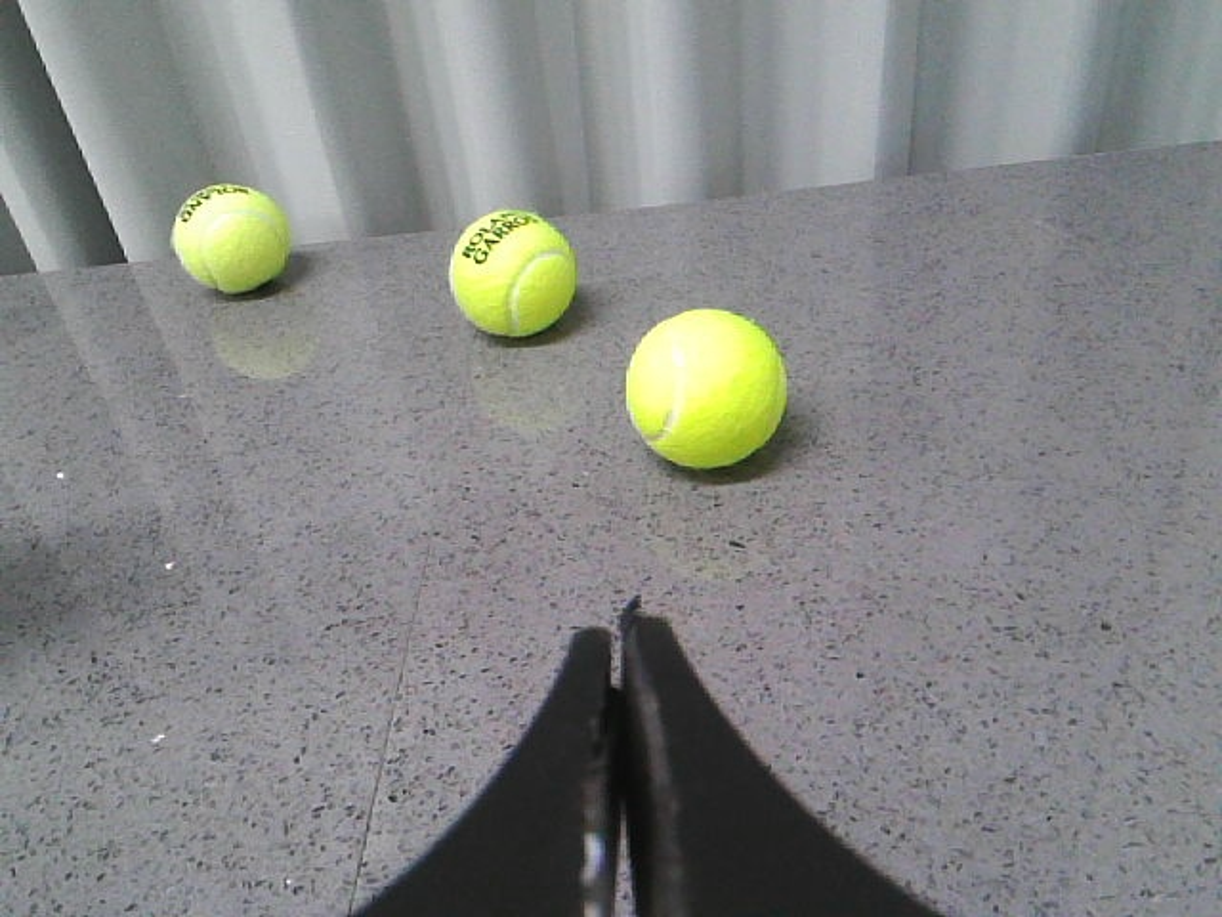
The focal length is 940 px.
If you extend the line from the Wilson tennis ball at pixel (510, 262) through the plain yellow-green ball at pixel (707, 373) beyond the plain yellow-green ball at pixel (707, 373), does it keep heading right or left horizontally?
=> right
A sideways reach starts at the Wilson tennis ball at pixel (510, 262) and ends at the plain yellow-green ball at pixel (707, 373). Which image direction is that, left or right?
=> right
